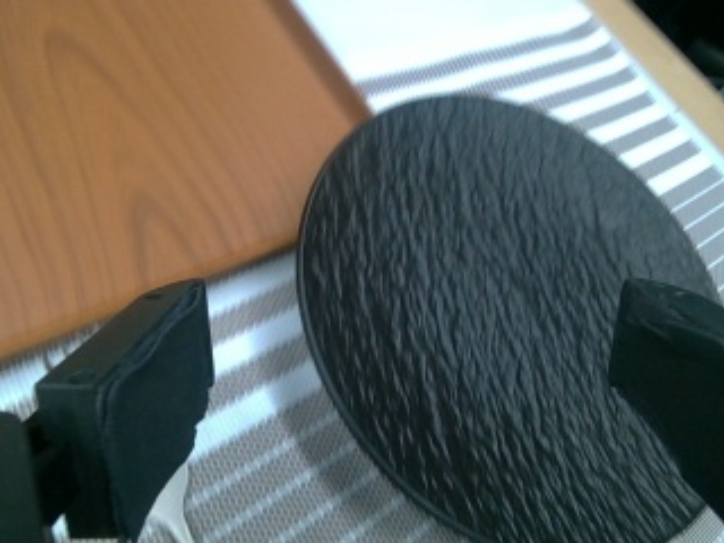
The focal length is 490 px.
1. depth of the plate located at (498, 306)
About 21.7 centimetres from the camera.
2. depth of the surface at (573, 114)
About 31.2 centimetres from the camera.
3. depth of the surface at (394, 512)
About 17.8 centimetres from the camera.
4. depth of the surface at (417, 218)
About 21.9 centimetres from the camera.
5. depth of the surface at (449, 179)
About 23.3 centimetres from the camera.
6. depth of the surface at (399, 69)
About 28.7 centimetres from the camera.
